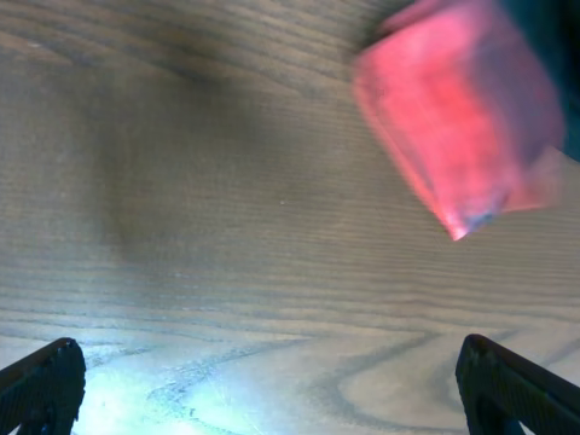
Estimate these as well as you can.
**For this image, determine the depth of the surface at column 324, row 86.**
0.308 metres, roughly.

**From where the camera stands, is the surface at column 537, row 126 or the surface at column 221, row 335 closer?**
Pretty sure it's the surface at column 221, row 335.

**What's the distance between the surface at column 537, row 126 and the surface at column 413, row 71?**
About 0.136 metres apart.

**Depth reading at the surface at column 74, row 253?**
Approximately 0.236 metres.

